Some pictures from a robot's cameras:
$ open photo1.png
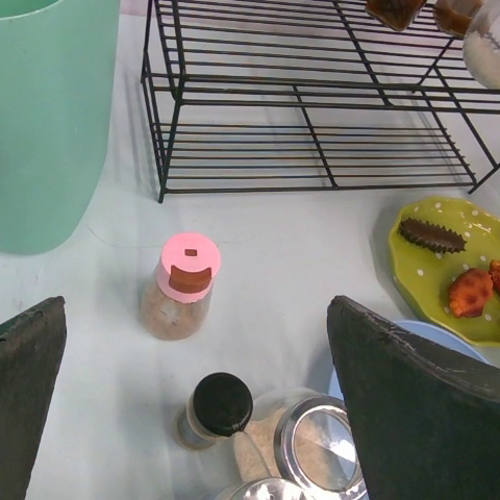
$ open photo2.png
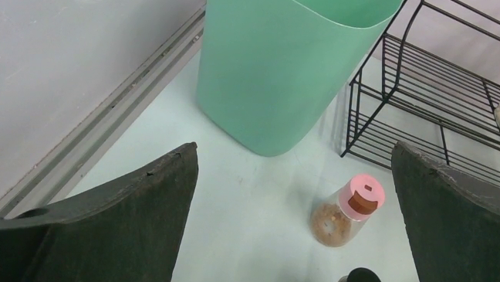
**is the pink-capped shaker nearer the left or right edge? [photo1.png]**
Left.

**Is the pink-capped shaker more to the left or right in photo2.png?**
Right.

